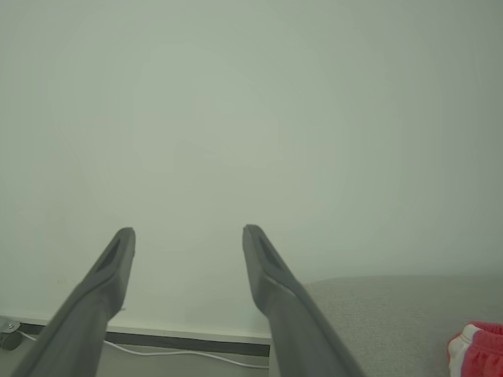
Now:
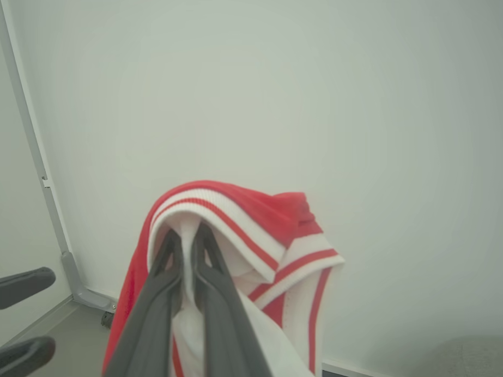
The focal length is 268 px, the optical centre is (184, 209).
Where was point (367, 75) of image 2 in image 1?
[206, 82]
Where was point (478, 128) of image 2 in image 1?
[288, 122]
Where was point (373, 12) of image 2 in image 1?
[203, 30]
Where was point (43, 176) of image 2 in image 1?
out of view
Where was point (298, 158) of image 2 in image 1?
[165, 154]
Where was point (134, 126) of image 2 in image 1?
[8, 130]
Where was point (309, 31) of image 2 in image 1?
[157, 44]
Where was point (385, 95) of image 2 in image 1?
[221, 98]
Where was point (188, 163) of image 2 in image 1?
[69, 165]
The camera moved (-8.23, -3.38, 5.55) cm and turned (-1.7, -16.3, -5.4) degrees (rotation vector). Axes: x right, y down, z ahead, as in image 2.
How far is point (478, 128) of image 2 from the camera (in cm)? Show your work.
Match in image 1: (288, 122)
Lens distortion: too large to triangulate
Depth by eye ≈ 36.5 cm
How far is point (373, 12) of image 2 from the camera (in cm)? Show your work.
Match in image 1: (203, 30)
Lens distortion: too large to triangulate
Depth by eye ≈ 37.7 cm
